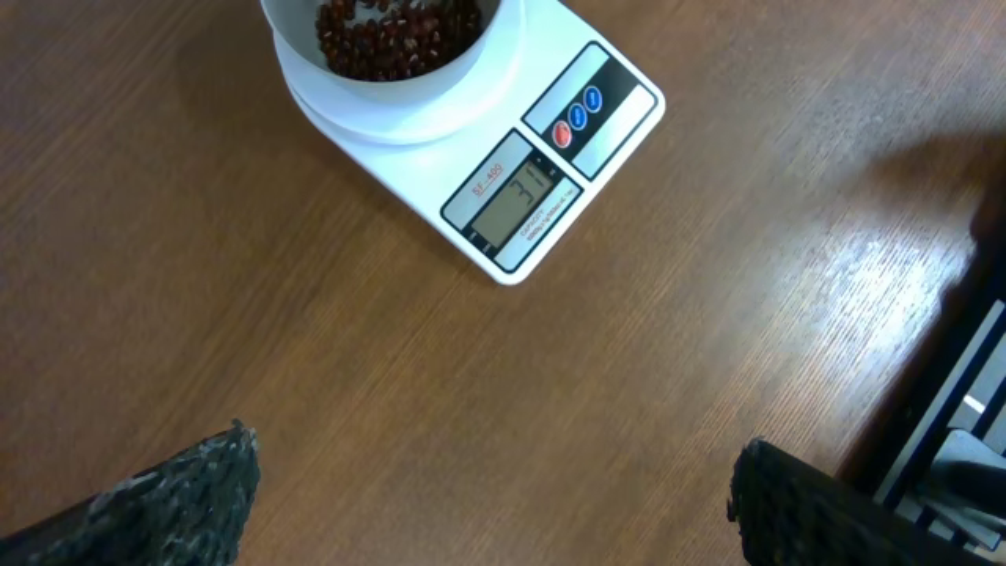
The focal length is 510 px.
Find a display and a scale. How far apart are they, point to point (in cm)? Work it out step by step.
Display: pixel (528, 186), depth ≈ 29.8 cm
Scale: pixel (497, 151), depth ≈ 29.6 cm
Difference in the image plane ≈ 2.7 cm
Depth difference = 29.8 - 29.6 = 0.2 cm
Straight-line distance = √(difference in the image plane² + depth difference²) = √(2.7² + 0.2²) = 2.7 cm
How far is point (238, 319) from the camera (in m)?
0.304
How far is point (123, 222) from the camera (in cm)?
31.0
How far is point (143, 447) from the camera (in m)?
0.294
